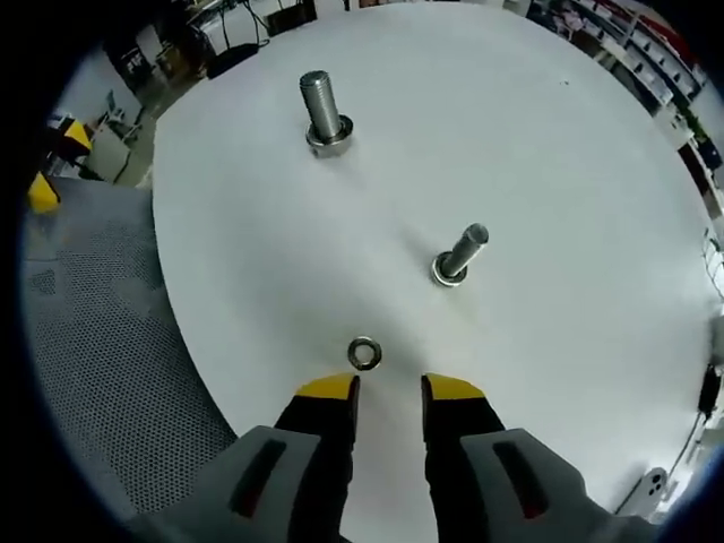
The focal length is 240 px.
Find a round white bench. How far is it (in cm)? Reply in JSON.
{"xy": [544, 137], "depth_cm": 17.4}
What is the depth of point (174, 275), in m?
0.15
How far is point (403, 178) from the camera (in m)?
0.16
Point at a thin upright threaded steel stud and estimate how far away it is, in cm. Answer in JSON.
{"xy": [459, 256], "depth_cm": 10.8}
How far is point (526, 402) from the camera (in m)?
0.12
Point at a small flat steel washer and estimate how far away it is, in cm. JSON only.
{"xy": [362, 354], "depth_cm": 13.4}
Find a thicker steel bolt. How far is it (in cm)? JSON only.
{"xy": [322, 111], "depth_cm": 13.0}
